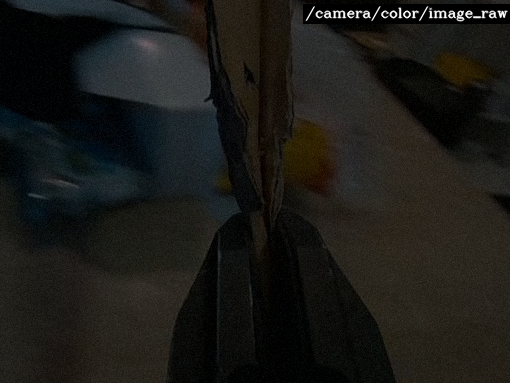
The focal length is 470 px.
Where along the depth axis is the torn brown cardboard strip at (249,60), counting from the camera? 11.5 cm.
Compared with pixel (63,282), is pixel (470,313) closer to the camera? No.
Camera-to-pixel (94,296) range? 23.3 cm.
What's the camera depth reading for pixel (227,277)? 7.9 cm.
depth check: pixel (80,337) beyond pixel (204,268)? Yes.
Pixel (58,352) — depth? 20.9 cm.
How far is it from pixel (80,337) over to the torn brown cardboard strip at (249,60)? 16.3 cm.
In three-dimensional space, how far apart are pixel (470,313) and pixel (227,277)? 29.2 cm.
